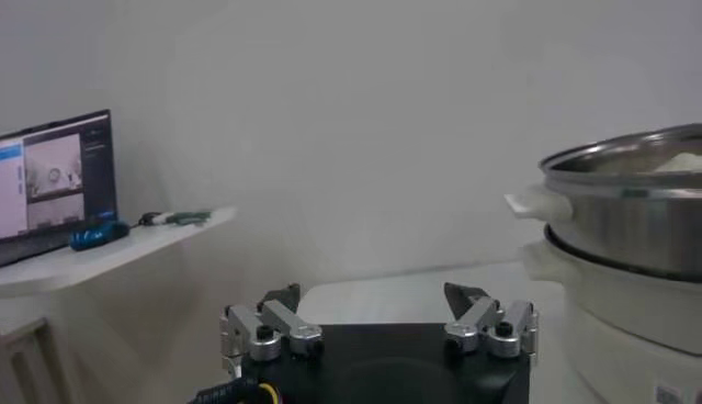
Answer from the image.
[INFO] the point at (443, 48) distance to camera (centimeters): 65
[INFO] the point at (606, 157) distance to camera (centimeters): 42
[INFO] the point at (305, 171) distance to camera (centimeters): 75
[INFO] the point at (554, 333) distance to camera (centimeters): 44
